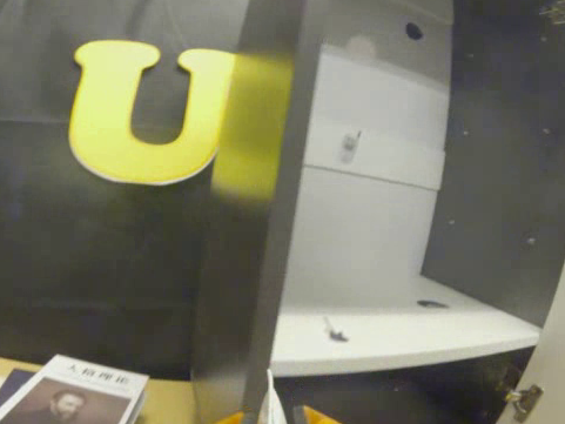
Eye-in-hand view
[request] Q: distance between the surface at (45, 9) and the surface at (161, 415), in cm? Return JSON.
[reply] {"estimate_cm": 94.7}
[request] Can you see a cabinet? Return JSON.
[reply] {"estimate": true}
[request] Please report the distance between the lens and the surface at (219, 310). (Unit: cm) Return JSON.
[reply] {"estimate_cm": 34.0}
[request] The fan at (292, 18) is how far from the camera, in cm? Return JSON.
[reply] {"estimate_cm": null}
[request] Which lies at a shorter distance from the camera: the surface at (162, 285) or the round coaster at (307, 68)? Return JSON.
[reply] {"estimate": null}
